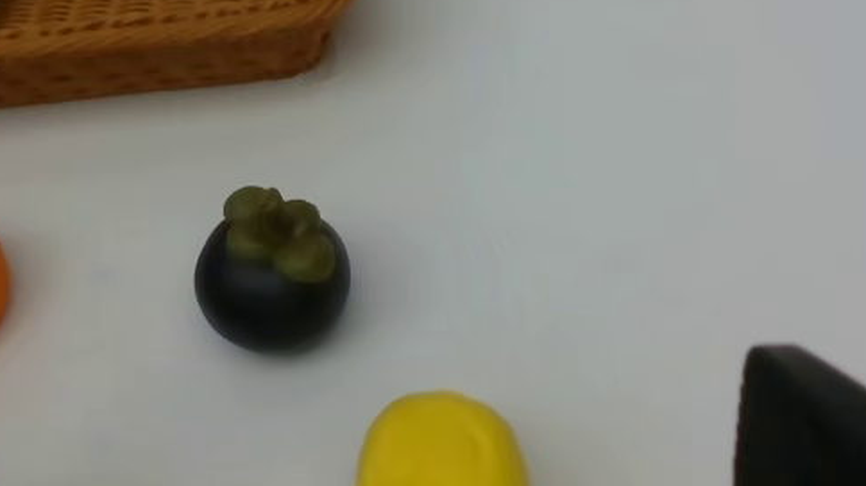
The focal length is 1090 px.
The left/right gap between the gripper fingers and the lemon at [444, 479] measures 1.6 in right.
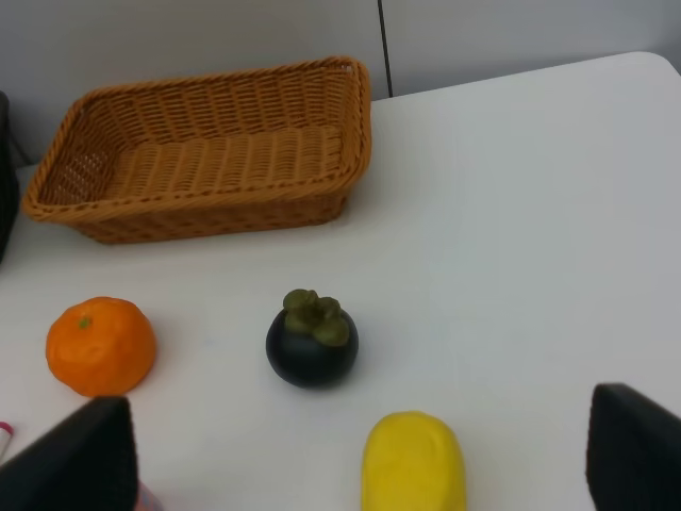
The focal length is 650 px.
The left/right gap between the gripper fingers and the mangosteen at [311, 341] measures 0.6 in left.
